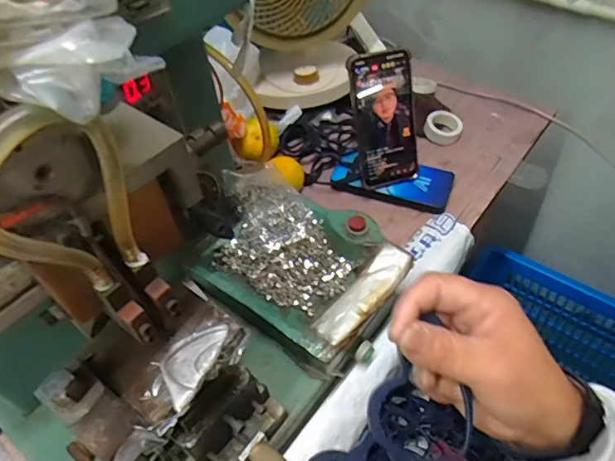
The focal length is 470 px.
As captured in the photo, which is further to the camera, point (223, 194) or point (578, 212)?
point (578, 212)

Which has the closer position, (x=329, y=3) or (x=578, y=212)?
(x=329, y=3)

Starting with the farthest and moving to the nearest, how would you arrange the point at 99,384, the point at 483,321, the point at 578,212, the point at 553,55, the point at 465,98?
1. the point at 578,212
2. the point at 553,55
3. the point at 465,98
4. the point at 99,384
5. the point at 483,321

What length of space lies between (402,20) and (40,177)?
3.326ft

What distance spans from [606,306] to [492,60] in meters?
0.554

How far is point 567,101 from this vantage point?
958 millimetres

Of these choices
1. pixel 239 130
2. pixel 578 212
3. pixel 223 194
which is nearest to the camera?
pixel 223 194

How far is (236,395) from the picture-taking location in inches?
14.09

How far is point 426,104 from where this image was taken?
29.89 inches

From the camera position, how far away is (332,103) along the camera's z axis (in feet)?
2.384

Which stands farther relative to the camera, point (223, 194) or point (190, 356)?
point (223, 194)

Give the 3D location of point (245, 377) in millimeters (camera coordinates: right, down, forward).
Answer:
(-47, 113, 365)

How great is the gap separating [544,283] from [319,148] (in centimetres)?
60.4

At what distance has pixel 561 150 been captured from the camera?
0.830 metres

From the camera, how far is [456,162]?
26.87 inches

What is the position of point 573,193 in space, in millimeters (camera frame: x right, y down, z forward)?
(556, -77, 961)

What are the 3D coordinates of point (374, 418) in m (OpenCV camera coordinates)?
(0.033, 0.093, 0.233)

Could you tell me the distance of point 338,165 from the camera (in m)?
0.658

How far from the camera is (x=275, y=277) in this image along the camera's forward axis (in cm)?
48.9

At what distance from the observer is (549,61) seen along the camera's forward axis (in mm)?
923

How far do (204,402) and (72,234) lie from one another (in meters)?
0.187

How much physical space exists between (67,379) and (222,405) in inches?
4.38

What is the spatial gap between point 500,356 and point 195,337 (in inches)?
7.38
